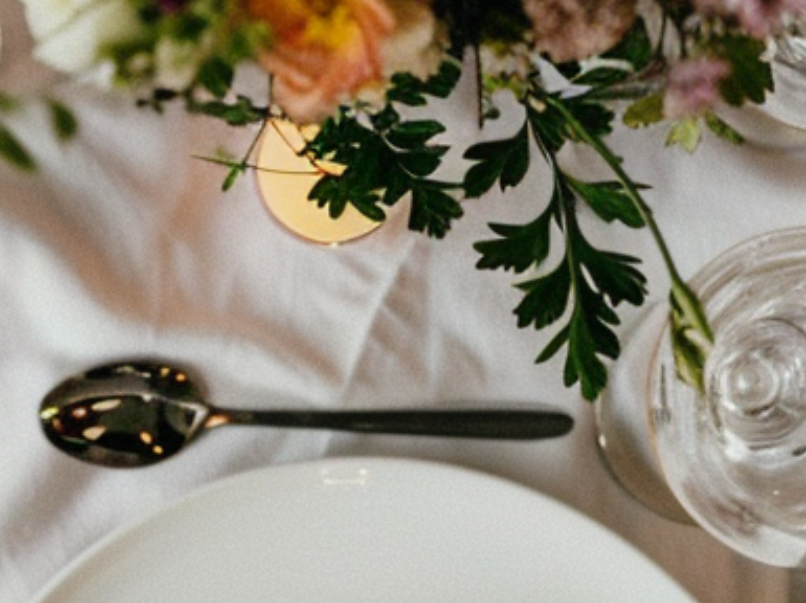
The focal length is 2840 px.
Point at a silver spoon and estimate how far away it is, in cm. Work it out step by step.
Location: (178, 417)
Edges: (36, 413), (572, 421)
Span in the image = sqrt((572 - 36)^2 + (421 - 413)^2) = 536 px
True span: about 16.3 cm
Depth = focal length * true span / span in the image = 2840 * 16.3 / 536 = 86.4 cm
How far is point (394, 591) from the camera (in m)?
0.843
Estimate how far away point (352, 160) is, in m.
0.731
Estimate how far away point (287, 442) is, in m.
0.866
